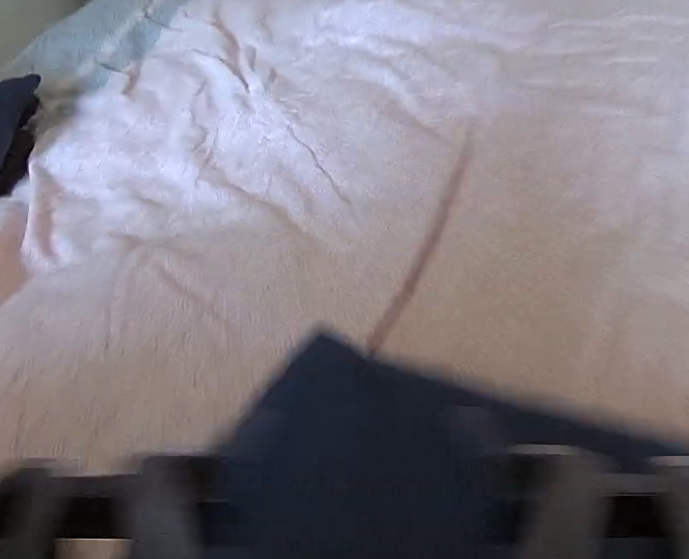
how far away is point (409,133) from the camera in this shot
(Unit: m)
around 0.437 m
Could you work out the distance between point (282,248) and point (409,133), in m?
around 0.135 m
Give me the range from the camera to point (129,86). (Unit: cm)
around 66.3 cm
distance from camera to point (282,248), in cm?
around 37.1 cm
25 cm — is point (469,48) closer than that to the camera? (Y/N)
N
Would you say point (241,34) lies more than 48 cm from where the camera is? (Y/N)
Y
